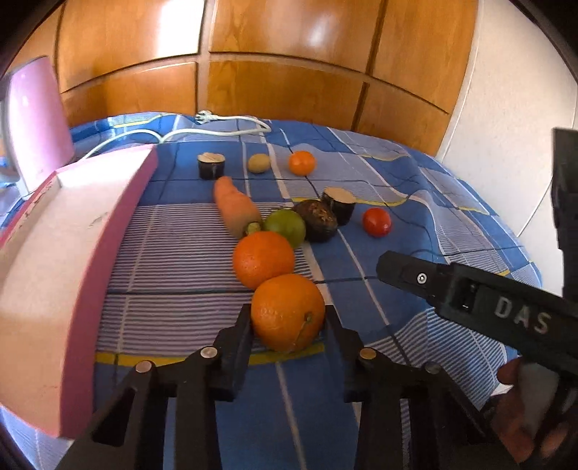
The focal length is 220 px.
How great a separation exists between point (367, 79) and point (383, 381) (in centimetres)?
60.8

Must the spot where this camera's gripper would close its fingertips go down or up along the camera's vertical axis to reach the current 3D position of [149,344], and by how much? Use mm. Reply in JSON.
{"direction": "down", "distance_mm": 18}

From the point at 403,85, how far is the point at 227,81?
1.497 feet

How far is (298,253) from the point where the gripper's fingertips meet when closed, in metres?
0.056

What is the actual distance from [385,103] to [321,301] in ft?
1.985

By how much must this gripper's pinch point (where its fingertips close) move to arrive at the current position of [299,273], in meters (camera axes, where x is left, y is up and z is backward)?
(-0.009, 0.019, -0.030)

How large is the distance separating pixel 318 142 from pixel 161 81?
363 mm

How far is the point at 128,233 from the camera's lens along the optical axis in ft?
0.518

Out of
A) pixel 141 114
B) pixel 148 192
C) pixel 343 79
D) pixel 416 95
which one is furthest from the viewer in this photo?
pixel 416 95

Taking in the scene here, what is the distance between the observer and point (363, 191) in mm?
274

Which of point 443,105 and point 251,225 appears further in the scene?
point 443,105

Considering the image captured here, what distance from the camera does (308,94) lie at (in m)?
0.418

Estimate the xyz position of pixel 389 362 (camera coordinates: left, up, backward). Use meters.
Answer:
(-0.038, -0.042, -0.070)

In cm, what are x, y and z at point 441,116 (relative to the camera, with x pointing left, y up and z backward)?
(-51.5, 45.1, -50.0)

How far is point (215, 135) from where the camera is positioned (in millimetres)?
303

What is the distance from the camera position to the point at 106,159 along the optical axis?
0.201 m

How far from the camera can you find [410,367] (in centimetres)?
6.8

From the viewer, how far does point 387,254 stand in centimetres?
11.6

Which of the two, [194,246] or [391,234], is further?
[391,234]

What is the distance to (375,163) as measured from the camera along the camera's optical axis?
14.15 inches

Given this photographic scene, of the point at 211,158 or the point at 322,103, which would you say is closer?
the point at 211,158

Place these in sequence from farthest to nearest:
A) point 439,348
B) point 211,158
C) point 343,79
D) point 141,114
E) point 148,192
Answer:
point 343,79, point 141,114, point 211,158, point 148,192, point 439,348

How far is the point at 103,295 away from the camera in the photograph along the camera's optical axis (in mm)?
108

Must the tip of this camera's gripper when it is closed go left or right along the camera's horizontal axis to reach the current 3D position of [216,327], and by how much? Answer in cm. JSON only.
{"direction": "left", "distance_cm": 4.1}

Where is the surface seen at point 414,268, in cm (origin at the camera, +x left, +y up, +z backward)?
(-6.4, -0.8, -9.9)

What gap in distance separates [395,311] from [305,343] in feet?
0.266

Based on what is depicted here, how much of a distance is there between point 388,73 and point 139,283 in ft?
2.145
